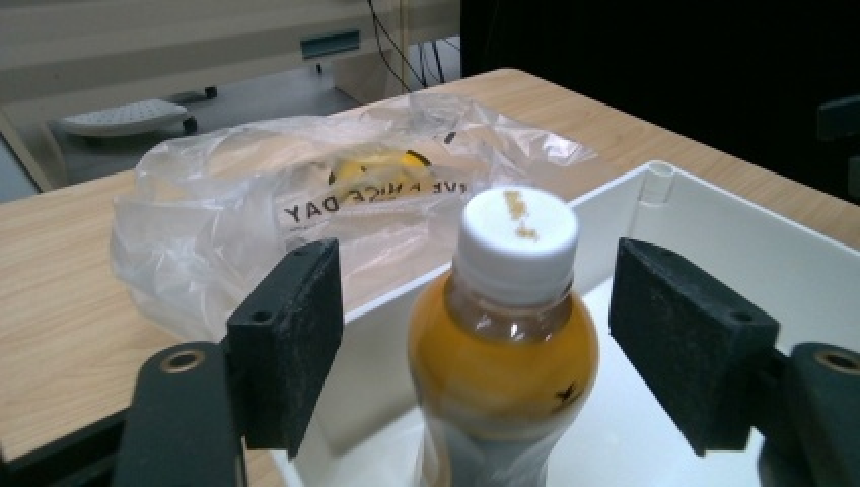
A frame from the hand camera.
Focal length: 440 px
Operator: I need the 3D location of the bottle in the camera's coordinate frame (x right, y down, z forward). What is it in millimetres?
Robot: [19, 24, 114]
